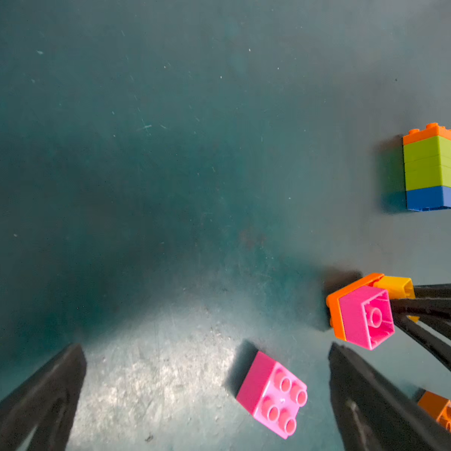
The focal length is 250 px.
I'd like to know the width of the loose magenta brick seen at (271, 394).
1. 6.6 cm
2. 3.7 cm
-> 2. 3.7 cm
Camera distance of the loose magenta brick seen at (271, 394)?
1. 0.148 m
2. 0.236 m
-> 1. 0.148 m
